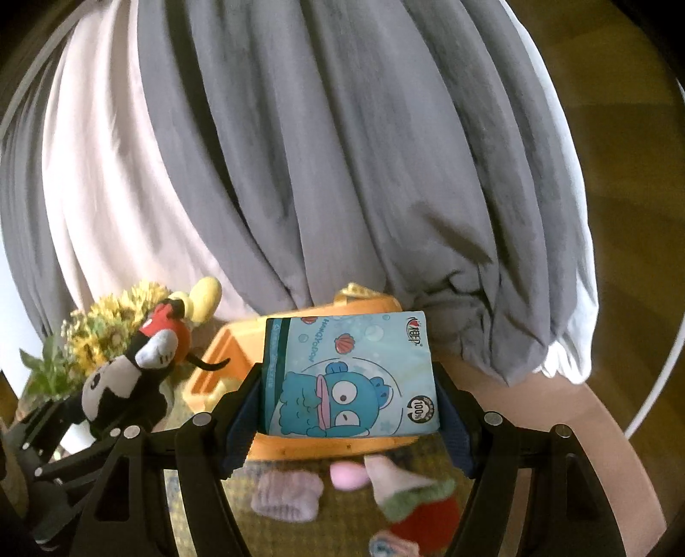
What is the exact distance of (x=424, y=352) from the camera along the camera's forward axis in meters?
0.10

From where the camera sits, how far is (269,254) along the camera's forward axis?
452 millimetres

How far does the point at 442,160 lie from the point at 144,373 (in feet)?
1.27

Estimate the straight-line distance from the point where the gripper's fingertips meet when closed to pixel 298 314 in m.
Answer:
0.31

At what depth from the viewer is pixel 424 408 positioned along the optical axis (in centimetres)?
8.8

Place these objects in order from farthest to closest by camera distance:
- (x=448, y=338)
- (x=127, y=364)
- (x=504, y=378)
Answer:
(x=448, y=338), (x=504, y=378), (x=127, y=364)

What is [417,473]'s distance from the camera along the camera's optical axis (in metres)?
0.27

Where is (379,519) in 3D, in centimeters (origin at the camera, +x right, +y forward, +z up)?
(3.7, 22.3, -26.0)

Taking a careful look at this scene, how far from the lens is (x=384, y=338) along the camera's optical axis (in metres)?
0.10

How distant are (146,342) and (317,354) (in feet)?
0.38

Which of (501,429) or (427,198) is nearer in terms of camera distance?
(501,429)

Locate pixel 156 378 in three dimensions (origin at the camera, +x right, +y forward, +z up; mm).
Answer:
(-121, 129, -53)

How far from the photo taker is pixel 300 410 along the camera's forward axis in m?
0.09

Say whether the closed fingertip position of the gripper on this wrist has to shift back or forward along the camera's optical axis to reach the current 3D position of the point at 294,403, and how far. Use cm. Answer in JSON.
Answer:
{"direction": "back", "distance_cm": 3.7}

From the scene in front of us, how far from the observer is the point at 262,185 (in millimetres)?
395

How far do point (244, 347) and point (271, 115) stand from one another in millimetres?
408

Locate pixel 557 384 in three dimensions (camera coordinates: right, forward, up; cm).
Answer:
(36.2, 32.9, -15.4)

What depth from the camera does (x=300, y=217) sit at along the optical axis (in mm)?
407

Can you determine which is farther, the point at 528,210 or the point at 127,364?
the point at 528,210

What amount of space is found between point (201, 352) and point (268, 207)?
41.8 cm

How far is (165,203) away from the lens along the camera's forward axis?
0.44 metres

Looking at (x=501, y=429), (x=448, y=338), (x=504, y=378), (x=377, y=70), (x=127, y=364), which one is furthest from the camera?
(x=448, y=338)

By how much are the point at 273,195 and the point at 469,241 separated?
32.4 cm

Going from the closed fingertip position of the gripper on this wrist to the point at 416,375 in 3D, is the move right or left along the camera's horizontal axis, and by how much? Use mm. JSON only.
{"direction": "right", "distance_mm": 25}

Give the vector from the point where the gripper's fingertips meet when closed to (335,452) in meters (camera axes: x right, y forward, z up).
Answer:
(-0.018, 0.185, -0.178)

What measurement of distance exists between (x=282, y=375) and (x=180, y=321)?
104mm

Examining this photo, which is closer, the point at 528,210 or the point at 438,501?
the point at 438,501
